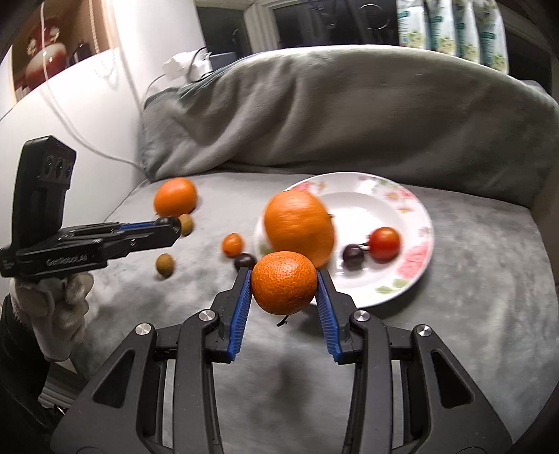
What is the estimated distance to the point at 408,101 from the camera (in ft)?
0.655

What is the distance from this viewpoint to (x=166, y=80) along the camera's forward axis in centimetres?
45.1

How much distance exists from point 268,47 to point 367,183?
99.5 centimetres

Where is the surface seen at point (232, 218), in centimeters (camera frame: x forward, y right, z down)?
(29.3, -6.8, -0.3)

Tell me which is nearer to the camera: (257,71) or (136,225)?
(136,225)

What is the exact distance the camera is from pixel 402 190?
0.218 m

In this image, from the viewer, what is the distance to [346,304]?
87 mm

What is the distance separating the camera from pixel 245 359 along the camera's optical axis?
14.8 cm

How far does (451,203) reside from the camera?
225mm

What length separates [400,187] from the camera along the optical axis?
22.1 cm

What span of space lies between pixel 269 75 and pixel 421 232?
0.905 ft

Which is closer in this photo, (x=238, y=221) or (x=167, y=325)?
(x=167, y=325)

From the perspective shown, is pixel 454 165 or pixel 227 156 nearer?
pixel 454 165

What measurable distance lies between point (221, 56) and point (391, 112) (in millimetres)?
356

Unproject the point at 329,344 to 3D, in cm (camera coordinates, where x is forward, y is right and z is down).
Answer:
(7.5, 2.0, 5.0)

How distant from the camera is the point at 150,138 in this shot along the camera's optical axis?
0.412m

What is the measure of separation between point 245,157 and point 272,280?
310 millimetres

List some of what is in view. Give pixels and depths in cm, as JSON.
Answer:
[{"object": "red tomato", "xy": [384, 243], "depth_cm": 17.7}, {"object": "mandarin", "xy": [284, 282], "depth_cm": 10.0}, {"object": "dark plum", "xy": [245, 260], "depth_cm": 21.1}, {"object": "floral plate", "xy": [412, 217], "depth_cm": 19.5}, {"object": "kumquat", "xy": [232, 243], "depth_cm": 23.4}, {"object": "dark fruit", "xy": [353, 255], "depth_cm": 18.7}]
